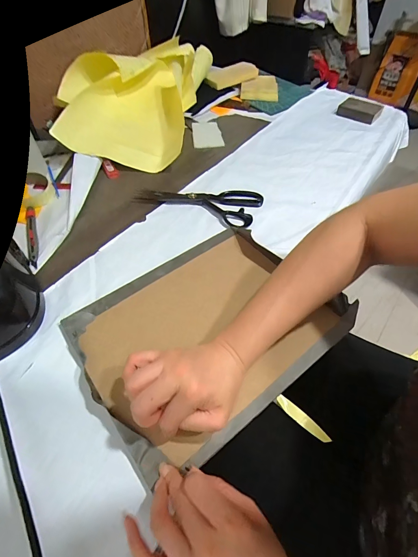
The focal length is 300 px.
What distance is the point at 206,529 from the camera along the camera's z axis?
222 millimetres

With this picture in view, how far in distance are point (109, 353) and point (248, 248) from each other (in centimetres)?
26.3

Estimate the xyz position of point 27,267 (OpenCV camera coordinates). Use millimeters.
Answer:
(-281, -17, 458)

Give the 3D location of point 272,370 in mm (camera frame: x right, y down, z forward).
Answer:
(76, 111, 357)

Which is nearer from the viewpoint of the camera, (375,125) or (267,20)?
(375,125)

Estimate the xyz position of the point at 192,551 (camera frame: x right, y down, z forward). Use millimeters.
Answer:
(-12, 200, 218)

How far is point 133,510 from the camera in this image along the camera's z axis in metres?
0.287

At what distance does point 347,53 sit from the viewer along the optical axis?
4.645 ft

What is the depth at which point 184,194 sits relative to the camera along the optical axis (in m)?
0.577

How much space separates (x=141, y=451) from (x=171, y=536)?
0.086 meters

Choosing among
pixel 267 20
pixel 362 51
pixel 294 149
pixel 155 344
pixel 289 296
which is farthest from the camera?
pixel 362 51

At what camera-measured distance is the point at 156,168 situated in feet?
2.105

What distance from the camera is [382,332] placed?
125.6 centimetres

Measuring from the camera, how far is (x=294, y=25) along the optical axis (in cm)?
113.0

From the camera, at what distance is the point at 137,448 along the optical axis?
0.301 m

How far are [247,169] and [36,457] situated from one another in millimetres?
597

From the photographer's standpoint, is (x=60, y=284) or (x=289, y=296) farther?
(x=60, y=284)

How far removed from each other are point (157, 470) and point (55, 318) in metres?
0.246

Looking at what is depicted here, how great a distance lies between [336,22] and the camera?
1217 millimetres

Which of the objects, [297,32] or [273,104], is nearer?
[273,104]

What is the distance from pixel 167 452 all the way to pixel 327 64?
1.703 meters

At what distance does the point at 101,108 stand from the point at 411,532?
0.871 metres

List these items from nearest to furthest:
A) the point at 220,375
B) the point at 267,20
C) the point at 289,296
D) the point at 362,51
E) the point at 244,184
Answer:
the point at 220,375
the point at 289,296
the point at 244,184
the point at 267,20
the point at 362,51
